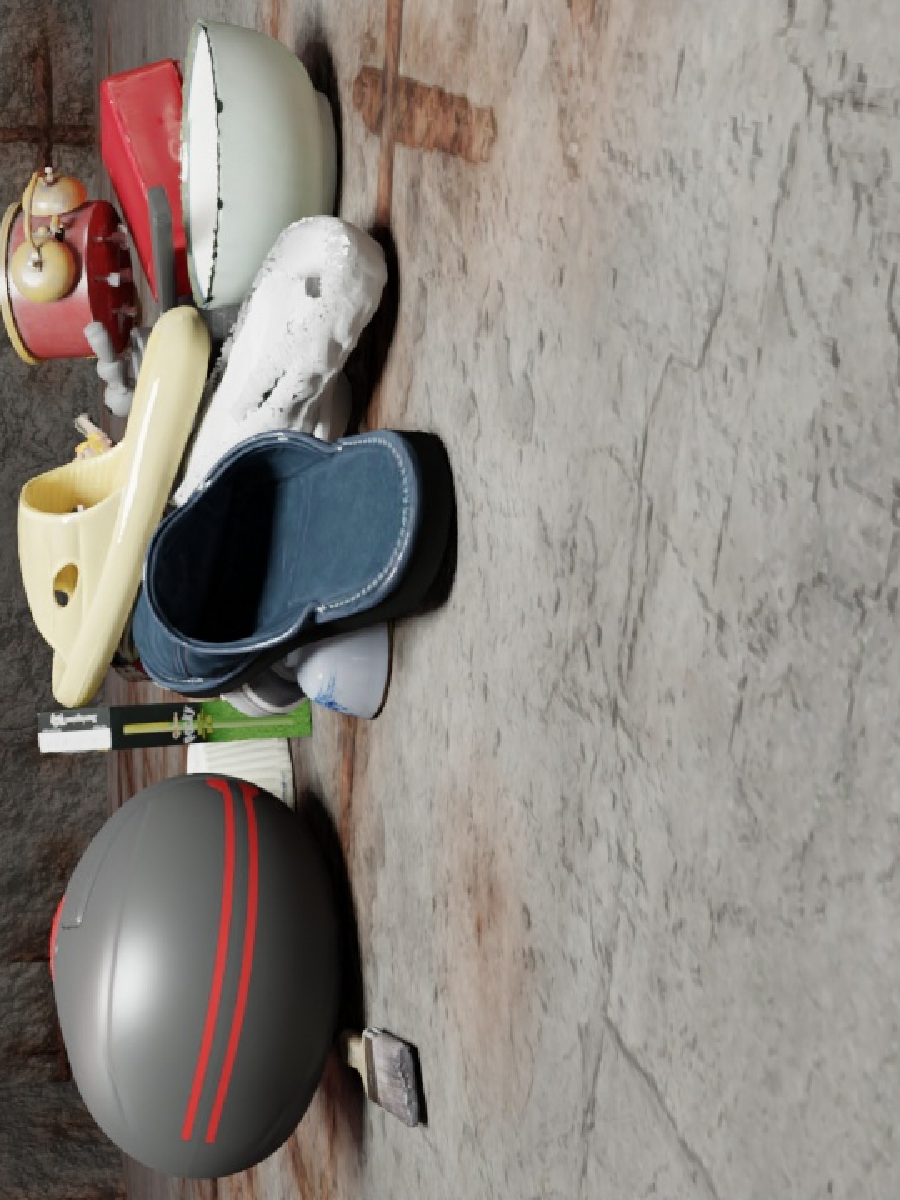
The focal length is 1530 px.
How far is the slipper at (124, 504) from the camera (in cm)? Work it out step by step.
Edges: (190, 306), (58, 703)
Physical span across the line of sight ~ 24.6 cm
Span in pixels = sqrt((190 - 58)**2 + (703 - 306)**2) = 418 px
Depth = focal length * physical span / span in pixels = 1530 * 24.6 / 418 = 90.0 cm
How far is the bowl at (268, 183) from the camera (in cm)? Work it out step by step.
Edges: (228, 23), (228, 308)
Physical span across the line of sight ~ 15.7 cm
Span in pixels = 308 - 23 = 285 px
Depth = focal length * physical span / span in pixels = 1530 * 15.7 / 285 = 84.3 cm
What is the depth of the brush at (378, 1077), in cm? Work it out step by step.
Edges: (344, 1032), (424, 1125)
Physical span across the line of sight ~ 6.3 cm
Span in pixels = sqrt((424 - 344)**2 + (1125 - 1032)**2) = 123 px
Depth = focal length * physical span / span in pixels = 1530 * 6.3 / 123 = 78.4 cm
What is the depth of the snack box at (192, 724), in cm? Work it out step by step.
Edges: (38, 734), (311, 714)
Physical span across the line of sight ~ 16.8 cm
Span in pixels = sqrt((311 - 38)**2 + (734 - 714)**2) = 274 px
Depth = focal length * physical span / span in pixels = 1530 * 16.8 / 274 = 93.8 cm
